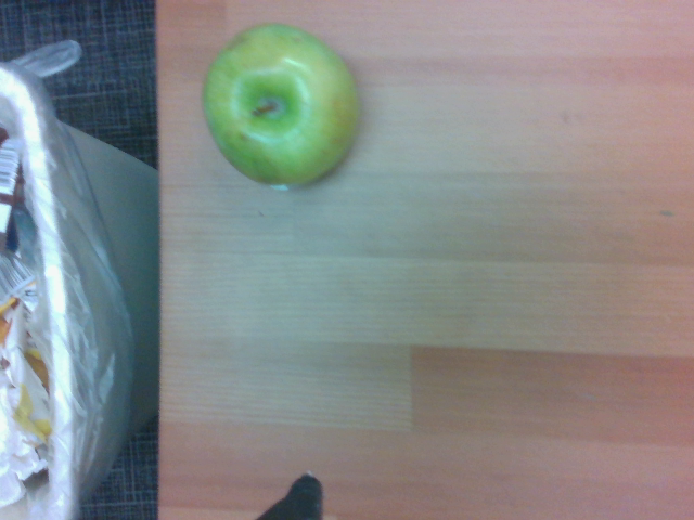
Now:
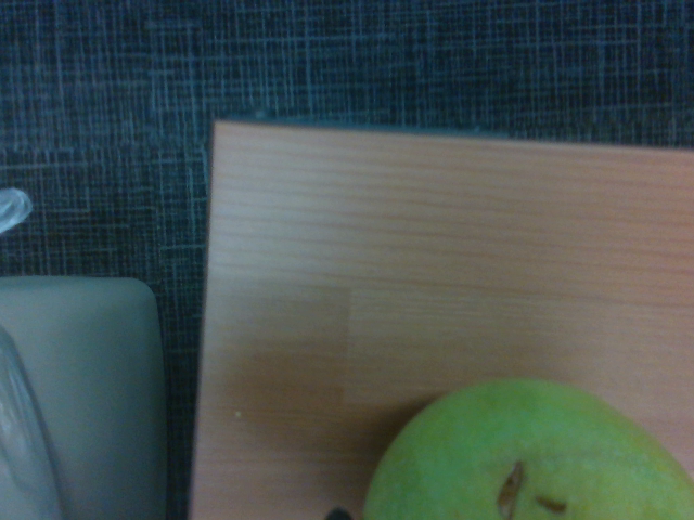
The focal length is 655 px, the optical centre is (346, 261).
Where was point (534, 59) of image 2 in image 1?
out of view
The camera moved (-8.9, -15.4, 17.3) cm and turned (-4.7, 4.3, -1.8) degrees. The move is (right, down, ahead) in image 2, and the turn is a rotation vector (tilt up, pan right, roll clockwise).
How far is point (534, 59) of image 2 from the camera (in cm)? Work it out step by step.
Same point in image 1: out of view, so can't triangulate
Depth ≈ 27.6 cm
